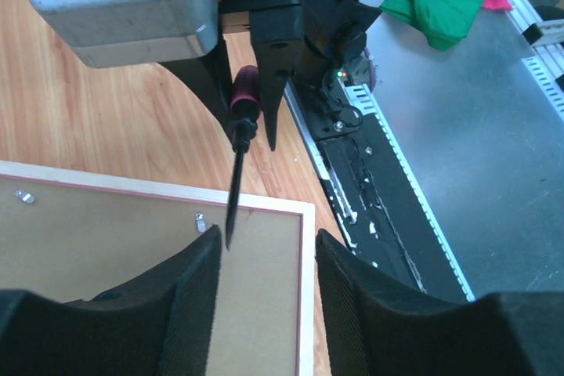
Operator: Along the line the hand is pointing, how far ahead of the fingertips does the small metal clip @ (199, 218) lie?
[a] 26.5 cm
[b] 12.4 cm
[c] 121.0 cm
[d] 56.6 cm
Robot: b
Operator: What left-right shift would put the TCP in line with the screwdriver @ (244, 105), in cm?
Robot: 1.5 cm to the left.
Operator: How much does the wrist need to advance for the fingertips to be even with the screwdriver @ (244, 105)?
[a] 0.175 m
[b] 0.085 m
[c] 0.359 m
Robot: b
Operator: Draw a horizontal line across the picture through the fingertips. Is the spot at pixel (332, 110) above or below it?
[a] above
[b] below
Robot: a
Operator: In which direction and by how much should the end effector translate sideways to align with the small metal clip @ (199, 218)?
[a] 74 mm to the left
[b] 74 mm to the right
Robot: a
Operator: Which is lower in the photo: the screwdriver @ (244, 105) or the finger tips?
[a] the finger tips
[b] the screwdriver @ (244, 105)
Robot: a
